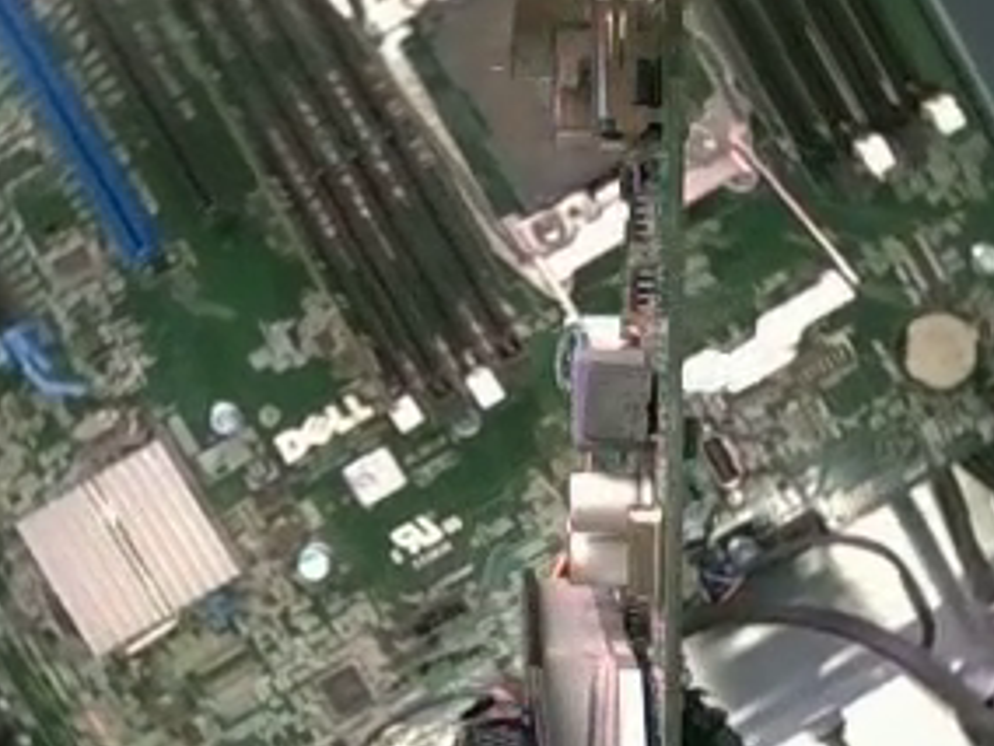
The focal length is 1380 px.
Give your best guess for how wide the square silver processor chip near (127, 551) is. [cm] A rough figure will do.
4 cm

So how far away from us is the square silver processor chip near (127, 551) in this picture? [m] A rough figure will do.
0.35 m

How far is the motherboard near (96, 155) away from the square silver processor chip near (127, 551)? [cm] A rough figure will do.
10 cm

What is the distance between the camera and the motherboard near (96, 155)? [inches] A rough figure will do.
14 in

